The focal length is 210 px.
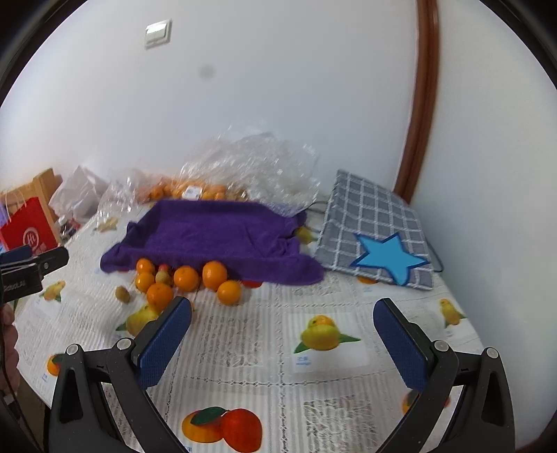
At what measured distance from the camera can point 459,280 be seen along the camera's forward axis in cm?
38.1

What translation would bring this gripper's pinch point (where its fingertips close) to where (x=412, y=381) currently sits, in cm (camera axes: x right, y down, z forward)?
(5.0, 2.0, -7.1)

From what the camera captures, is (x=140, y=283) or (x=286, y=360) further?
(x=140, y=283)

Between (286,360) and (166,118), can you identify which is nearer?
(286,360)

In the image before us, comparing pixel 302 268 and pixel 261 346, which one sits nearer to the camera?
pixel 261 346

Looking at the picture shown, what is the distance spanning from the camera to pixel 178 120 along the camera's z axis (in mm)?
518

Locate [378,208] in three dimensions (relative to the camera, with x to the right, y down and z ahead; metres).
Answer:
(0.236, -0.070, 0.485)

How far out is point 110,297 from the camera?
255 mm

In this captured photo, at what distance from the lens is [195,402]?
6.45 inches

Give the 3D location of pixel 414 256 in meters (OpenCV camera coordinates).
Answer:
(0.264, 0.040, 0.372)

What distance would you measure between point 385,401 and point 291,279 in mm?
226

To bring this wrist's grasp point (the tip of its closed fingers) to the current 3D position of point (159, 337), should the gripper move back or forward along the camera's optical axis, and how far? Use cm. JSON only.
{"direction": "back", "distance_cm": 5.9}

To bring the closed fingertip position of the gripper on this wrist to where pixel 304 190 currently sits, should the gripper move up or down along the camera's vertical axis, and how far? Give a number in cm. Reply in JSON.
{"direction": "up", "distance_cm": 14.2}

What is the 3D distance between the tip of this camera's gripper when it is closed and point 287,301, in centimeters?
18.4

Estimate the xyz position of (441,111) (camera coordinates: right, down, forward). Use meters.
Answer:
(0.453, -0.357, 0.404)

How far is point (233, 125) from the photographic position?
1.791 feet

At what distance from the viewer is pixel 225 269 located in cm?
30.7

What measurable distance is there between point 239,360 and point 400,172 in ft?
2.288

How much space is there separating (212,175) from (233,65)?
1.083 ft

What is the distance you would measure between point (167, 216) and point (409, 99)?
772 millimetres

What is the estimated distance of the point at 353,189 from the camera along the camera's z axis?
518 mm

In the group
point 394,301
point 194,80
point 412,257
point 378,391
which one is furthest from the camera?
point 194,80

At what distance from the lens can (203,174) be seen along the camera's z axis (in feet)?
1.866

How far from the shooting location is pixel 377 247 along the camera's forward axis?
0.400 meters

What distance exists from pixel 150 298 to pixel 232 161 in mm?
437

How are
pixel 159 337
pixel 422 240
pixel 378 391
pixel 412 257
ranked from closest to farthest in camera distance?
pixel 159 337 < pixel 378 391 < pixel 412 257 < pixel 422 240

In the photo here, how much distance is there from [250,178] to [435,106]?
0.593 metres
